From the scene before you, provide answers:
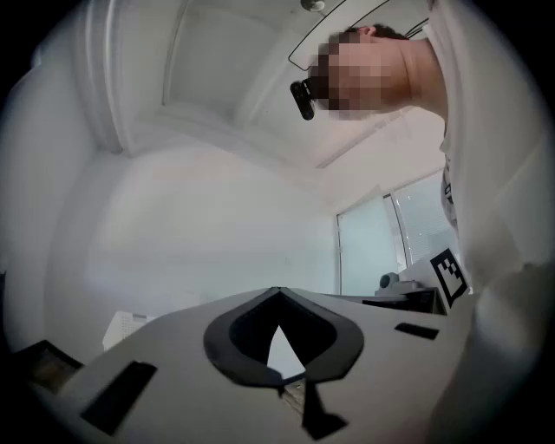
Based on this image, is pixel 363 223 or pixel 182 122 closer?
pixel 182 122

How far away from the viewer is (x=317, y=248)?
5.501 feet

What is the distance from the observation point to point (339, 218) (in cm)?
196.9

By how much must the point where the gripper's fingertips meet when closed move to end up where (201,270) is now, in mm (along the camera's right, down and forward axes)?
(-615, 339, 809)

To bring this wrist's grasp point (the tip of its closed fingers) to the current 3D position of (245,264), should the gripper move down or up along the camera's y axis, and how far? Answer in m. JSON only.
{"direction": "down", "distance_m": 0.336}

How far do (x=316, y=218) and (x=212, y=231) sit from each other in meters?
1.354

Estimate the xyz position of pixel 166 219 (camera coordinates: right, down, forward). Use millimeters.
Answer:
(-896, -16, 861)

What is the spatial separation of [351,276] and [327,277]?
1.084ft

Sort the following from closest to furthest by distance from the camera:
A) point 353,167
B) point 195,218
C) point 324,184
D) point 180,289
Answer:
point 180,289 → point 195,218 → point 353,167 → point 324,184

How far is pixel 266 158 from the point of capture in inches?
65.38

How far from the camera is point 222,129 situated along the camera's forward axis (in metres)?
1.442

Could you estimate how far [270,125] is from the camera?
5.792 ft

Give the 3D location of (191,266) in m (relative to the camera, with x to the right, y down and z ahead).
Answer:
(-0.678, 0.352, 0.885)

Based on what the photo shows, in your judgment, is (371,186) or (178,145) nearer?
(178,145)

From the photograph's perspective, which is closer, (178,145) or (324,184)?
(178,145)

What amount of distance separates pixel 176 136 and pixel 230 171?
732 mm

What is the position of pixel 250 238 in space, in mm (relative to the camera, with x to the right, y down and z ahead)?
(-266, 155, 1224)

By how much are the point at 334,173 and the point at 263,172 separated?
1.414 m

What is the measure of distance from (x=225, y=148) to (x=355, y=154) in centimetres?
206.8

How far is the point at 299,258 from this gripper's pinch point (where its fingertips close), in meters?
1.431

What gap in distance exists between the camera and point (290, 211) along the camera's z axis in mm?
1594

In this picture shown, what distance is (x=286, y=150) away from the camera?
197.0 centimetres

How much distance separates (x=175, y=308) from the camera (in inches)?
28.39

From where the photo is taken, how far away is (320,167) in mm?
2397

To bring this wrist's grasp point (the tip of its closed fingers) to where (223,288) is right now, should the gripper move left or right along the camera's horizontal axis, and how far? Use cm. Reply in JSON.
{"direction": "left", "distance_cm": 46.0}

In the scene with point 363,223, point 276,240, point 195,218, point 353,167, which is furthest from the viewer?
point 353,167

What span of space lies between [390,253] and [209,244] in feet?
6.383
